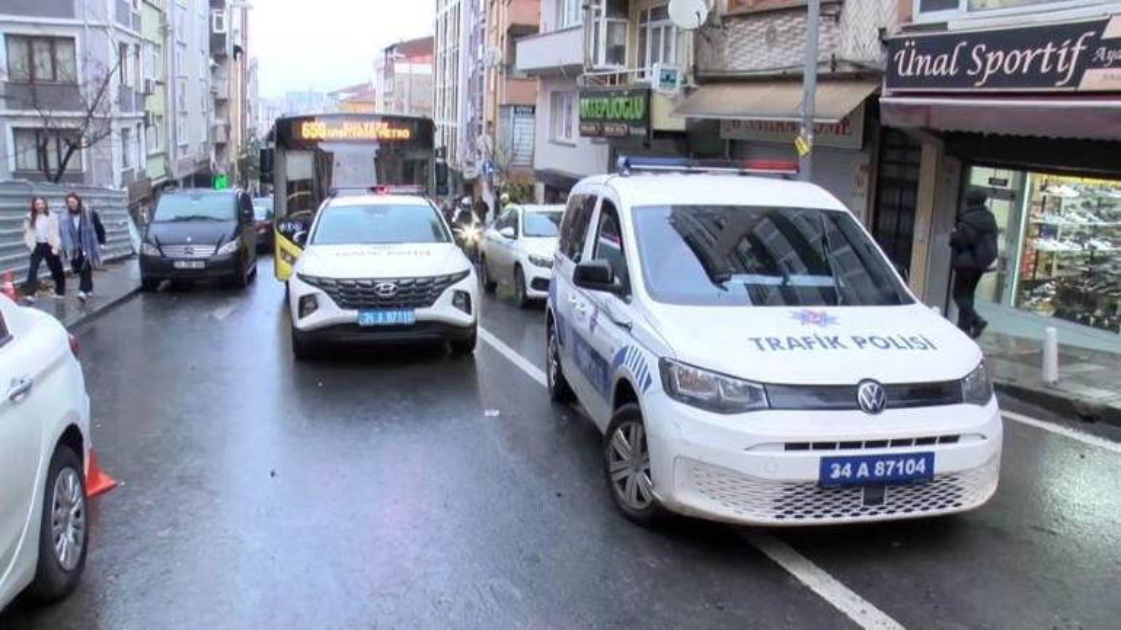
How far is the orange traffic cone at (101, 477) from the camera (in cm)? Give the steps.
Opposite edges: (94, 451), (94, 497)
Actual size ≈ 23.7 cm
Apparent size = 497 − 451 = 46 px
Focal length ≈ 980 px
Depth = focal length × actual size ÷ apparent size = 980 × 23.7 ÷ 46 = 504.9 cm
